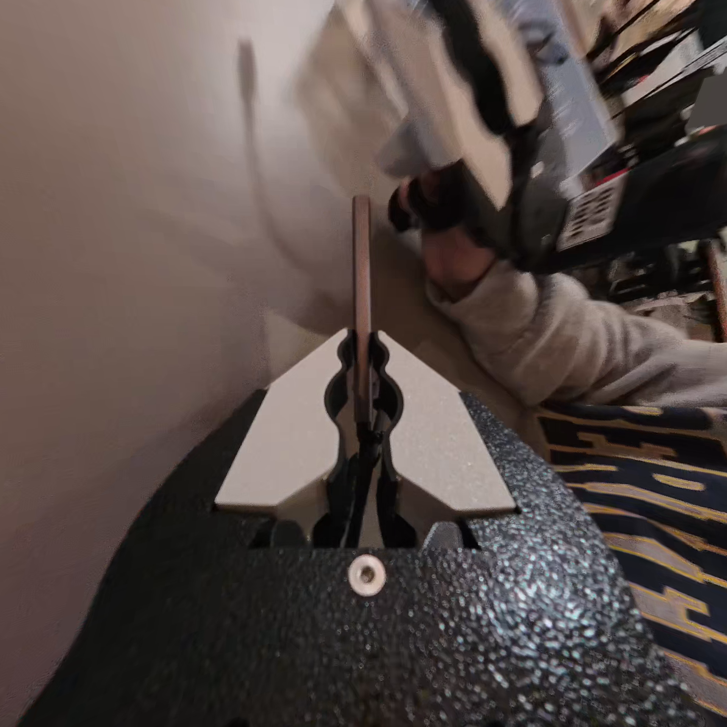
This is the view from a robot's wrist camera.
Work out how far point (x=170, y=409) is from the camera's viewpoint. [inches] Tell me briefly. Point (x=170, y=409) lies at roughly 5.8 inches from the camera.
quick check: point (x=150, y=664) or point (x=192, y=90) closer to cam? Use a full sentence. Between point (x=150, y=664) and point (x=192, y=90), the lens is nearest to point (x=150, y=664).
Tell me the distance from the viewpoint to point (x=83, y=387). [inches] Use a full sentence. The distance between the camera and point (x=83, y=387) comes out to 5.2 inches.
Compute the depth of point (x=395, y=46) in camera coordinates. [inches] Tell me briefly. Judging by eye, point (x=395, y=46) is 4.5 inches from the camera.
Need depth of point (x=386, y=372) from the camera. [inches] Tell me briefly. Measured from the camera, point (x=386, y=372) is 4.1 inches away.
